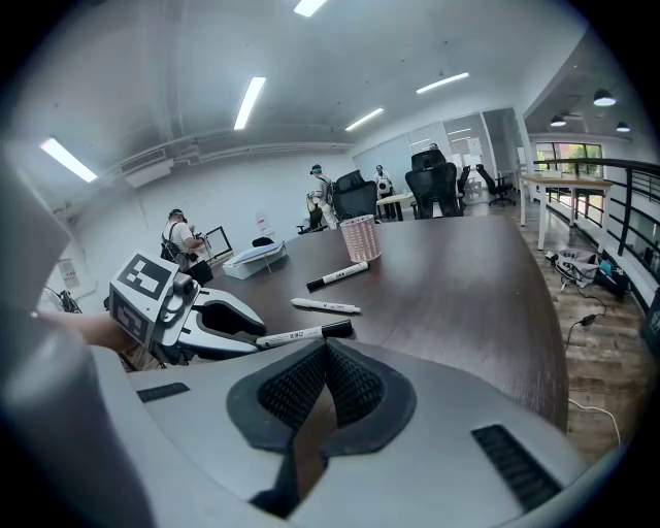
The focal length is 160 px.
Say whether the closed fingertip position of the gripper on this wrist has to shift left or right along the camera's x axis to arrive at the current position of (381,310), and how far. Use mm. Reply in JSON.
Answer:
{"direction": "right", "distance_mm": 82}

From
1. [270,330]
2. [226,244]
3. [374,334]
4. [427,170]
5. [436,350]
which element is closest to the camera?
[436,350]

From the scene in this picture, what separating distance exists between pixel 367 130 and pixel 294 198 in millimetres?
3517

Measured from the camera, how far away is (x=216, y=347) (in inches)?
5.58

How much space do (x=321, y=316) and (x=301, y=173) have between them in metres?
4.951

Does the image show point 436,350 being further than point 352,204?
No

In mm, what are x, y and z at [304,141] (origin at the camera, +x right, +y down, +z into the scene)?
(-703, -3503, 3874)

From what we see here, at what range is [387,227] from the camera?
2.030 feet

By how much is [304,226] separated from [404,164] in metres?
3.623

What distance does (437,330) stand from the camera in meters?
0.148

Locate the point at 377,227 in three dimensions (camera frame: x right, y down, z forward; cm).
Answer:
(21.7, -15.2, 66.5)

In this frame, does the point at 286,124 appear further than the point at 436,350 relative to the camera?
Yes

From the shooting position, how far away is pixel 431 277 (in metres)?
0.235

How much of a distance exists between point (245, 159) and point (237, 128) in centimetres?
144.4

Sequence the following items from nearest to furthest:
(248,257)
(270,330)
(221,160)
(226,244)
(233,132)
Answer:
1. (270,330)
2. (248,257)
3. (226,244)
4. (233,132)
5. (221,160)

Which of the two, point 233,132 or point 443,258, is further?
point 233,132

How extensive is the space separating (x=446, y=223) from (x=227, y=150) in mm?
4247

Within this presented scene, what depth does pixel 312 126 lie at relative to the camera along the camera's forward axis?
3568 mm

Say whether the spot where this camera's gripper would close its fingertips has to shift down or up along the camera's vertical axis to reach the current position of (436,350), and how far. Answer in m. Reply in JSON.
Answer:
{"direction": "down", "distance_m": 0.037}

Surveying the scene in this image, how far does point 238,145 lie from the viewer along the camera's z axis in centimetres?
299.1

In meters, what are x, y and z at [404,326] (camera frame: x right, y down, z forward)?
(0.093, 0.079, 0.172)

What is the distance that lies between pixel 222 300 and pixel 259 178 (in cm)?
446.2

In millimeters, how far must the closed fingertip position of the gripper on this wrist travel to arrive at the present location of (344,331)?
95

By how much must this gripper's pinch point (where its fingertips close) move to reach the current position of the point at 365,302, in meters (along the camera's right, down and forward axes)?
(0.066, 0.013, 0.135)

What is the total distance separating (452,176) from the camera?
117.1cm

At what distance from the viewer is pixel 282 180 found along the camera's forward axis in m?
3.993

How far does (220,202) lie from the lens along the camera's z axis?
10.507 ft
